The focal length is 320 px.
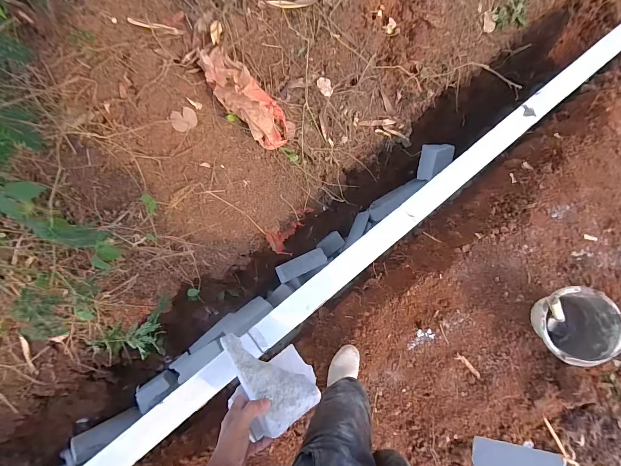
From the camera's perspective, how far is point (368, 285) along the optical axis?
4.431 ft

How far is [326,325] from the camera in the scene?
1.34 meters

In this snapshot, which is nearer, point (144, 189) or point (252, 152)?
point (144, 189)

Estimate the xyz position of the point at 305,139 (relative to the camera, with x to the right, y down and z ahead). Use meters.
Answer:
(-0.018, -0.336, 1.128)

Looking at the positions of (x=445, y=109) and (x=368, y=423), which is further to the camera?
(x=445, y=109)

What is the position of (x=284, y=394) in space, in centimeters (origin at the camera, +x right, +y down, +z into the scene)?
(-4.5, 27.8, 54.3)

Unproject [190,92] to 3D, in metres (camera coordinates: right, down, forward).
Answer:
(-0.373, -0.438, 0.981)

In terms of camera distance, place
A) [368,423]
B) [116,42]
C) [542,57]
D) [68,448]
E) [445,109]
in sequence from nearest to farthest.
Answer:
[368,423] < [116,42] < [68,448] < [445,109] < [542,57]

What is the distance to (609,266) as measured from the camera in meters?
1.25

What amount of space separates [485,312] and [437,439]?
1.650ft

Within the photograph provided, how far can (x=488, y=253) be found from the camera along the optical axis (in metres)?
1.30

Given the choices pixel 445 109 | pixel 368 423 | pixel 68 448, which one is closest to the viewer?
pixel 368 423

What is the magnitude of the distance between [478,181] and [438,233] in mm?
389

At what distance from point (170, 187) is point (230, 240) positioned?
0.26 meters

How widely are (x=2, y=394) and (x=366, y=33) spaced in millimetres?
1697

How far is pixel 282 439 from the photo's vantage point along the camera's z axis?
1.17 metres

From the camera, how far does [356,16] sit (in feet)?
3.80

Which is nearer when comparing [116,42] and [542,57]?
[116,42]

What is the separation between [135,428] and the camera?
2.755 feet

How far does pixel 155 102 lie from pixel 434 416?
1.43 meters

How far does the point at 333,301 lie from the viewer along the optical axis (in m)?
1.41

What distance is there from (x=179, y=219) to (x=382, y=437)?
107.4cm

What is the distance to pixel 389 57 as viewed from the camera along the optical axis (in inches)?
47.27
